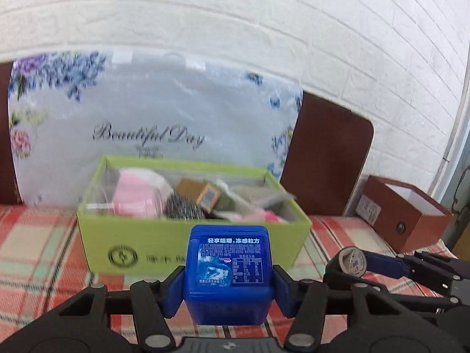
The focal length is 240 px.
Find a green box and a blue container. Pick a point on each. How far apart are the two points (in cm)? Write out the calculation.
Green box: pixel (146, 247), depth ≈ 25.3 cm
Blue container: pixel (229, 261), depth ≈ 13.5 cm
Difference across the image ≈ 9.1 cm
Depth difference = 25.3 - 13.5 = 11.8 cm
Straight-line distance = √(difference across the image² + depth difference²) = √(9.1² + 11.8²) = 14.9 cm
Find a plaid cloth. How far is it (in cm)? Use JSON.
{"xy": [27, 257], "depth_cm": 23.8}
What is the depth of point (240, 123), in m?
0.37
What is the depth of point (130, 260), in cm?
25.9
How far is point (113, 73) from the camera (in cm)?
27.2
